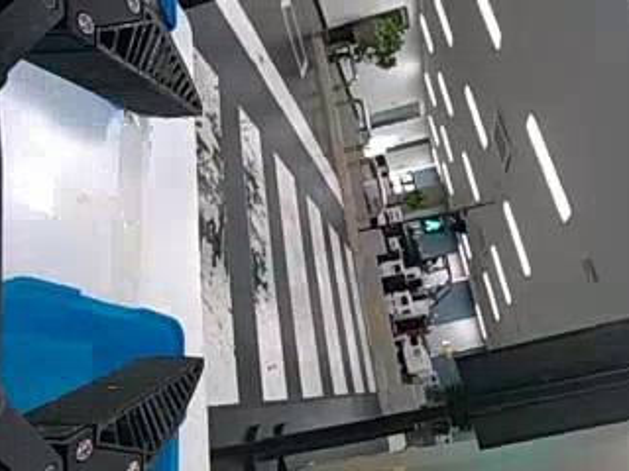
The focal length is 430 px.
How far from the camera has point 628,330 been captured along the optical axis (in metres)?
1.482

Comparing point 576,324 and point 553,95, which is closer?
point 553,95

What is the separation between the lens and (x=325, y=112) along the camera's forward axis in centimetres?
780.5

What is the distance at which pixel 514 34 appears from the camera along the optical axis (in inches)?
176.89

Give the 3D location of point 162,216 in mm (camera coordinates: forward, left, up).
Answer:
(707, 240, 30)

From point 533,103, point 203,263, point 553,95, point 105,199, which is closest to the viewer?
point 105,199

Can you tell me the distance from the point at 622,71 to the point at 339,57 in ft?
20.496

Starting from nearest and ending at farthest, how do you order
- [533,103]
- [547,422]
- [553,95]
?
[547,422] < [553,95] < [533,103]

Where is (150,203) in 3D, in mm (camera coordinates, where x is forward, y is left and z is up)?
(687, 251, 50)

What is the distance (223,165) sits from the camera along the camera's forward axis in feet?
9.533

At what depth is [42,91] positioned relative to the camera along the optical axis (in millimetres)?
538

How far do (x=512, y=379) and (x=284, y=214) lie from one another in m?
2.713

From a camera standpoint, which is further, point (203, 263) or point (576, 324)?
point (576, 324)

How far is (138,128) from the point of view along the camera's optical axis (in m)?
0.692

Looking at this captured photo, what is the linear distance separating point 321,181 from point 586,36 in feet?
11.939

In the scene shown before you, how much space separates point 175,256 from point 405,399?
6.664 metres

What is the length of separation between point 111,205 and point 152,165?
139 millimetres

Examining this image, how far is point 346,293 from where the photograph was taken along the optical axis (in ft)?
19.327

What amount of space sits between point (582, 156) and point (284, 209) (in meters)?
2.732

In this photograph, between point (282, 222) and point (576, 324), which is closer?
point (282, 222)

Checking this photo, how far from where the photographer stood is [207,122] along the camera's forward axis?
284.3cm

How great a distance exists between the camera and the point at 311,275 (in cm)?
438.5

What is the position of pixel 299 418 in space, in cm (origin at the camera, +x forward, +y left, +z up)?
(315.6, 10.0, -135.1)
